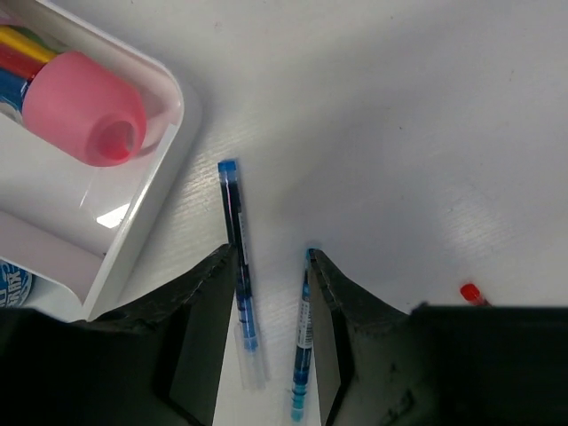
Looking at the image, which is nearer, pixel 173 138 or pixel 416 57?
pixel 173 138

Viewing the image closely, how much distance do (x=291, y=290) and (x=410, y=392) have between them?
0.17m

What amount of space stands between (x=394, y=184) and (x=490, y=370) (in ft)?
0.57

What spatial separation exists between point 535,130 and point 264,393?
0.22 meters

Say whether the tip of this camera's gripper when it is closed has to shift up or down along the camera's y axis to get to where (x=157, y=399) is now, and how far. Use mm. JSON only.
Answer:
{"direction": "down", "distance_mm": 19}

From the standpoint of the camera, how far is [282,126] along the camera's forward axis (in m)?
0.19

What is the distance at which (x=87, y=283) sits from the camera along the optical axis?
0.558 feet

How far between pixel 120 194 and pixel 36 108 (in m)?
0.06

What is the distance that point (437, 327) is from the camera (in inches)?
1.31

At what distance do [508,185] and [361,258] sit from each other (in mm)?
94

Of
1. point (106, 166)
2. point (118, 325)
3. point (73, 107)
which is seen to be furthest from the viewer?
point (106, 166)

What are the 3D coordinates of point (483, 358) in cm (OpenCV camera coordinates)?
(1.8, 1.3, 3.1)

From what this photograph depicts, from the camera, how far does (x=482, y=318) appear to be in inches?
1.34

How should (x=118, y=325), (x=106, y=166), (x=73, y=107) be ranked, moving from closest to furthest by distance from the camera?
(x=118, y=325) → (x=73, y=107) → (x=106, y=166)

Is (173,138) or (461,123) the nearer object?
(173,138)

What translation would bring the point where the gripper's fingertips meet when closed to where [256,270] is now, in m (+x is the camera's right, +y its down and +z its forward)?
(-0.010, 0.015, 0.054)

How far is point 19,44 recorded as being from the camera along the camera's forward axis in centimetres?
14.0

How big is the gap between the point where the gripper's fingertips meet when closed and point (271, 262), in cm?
5.4

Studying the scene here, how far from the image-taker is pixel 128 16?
173mm

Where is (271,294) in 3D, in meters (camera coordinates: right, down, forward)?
(-0.008, 0.046, 0.207)

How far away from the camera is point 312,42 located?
17.8cm

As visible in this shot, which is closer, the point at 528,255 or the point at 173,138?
the point at 173,138

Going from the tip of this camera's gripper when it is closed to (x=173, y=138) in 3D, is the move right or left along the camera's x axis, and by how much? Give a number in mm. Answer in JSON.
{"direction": "left", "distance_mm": 40}

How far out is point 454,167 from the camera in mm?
194

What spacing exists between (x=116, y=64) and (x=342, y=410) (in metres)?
0.18

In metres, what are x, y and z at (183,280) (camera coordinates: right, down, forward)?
(-0.030, 0.019, 0.103)

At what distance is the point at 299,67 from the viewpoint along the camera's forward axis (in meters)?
0.18
